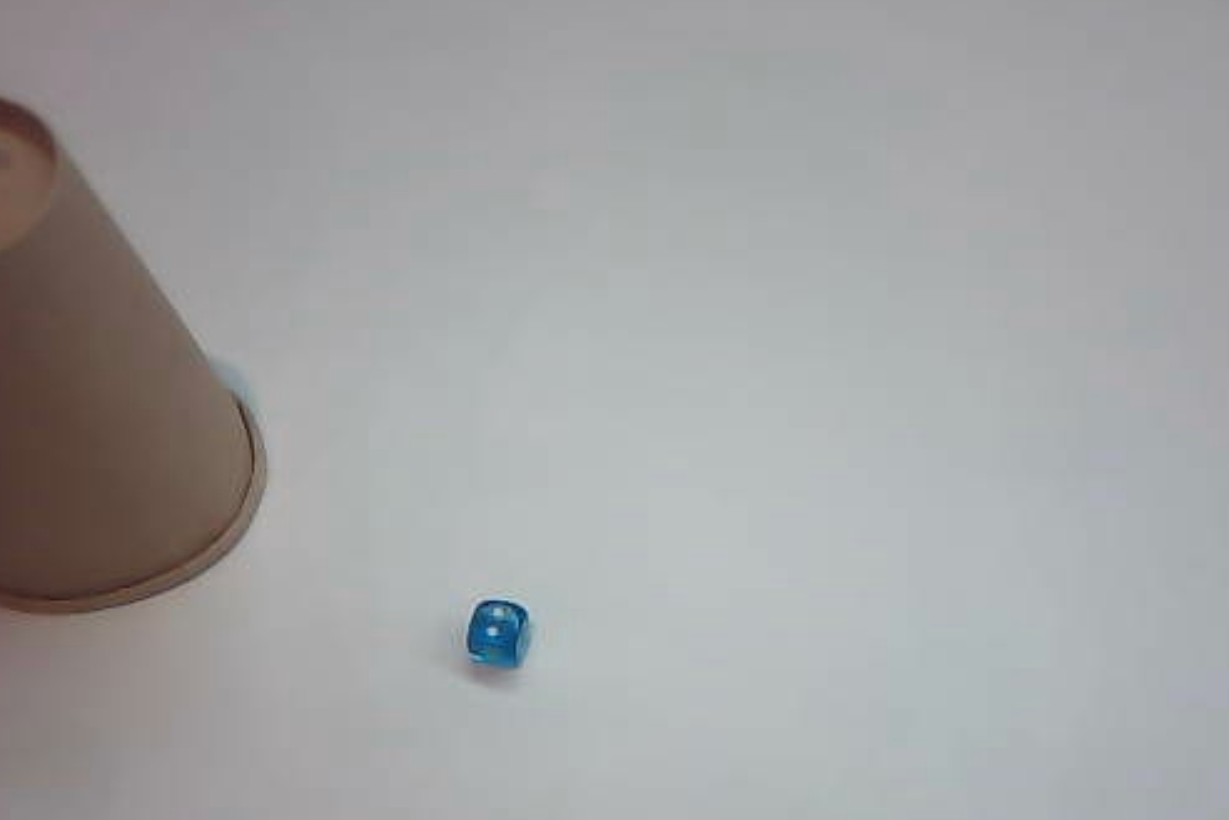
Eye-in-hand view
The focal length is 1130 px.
the blue cube depth value (centimetres) = 25
